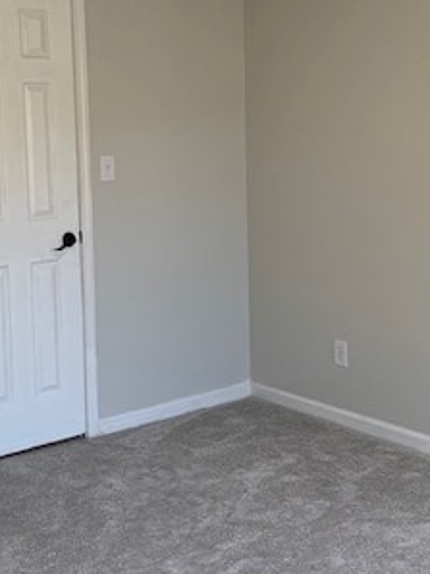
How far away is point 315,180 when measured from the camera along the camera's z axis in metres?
4.34

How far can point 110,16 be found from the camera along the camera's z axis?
4.07 metres

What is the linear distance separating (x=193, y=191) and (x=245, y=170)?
35cm

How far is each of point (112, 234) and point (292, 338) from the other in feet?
3.50

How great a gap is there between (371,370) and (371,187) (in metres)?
0.84

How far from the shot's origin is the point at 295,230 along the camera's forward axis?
448 centimetres

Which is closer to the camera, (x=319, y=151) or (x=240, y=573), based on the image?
(x=240, y=573)

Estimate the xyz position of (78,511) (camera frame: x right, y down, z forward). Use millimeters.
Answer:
(-515, 840, 3489)

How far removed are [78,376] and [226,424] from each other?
752 millimetres

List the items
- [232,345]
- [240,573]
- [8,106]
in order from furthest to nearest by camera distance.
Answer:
[232,345], [8,106], [240,573]

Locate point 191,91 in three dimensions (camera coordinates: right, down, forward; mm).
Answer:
(-114, -963, 4411)

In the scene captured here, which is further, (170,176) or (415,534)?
(170,176)

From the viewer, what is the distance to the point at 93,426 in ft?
14.0

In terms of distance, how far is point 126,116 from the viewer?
4187 mm

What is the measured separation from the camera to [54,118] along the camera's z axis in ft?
13.0

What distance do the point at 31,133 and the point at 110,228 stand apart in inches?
23.3

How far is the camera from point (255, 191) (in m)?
4.66

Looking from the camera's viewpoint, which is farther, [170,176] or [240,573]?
[170,176]

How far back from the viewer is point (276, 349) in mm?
4693

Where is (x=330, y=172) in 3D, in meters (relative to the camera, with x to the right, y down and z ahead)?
(0.55, -0.54, 4.26)

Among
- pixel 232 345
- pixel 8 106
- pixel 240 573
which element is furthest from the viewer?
pixel 232 345

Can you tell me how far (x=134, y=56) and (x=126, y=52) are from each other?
0.05 m

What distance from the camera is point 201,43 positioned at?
14.5 ft
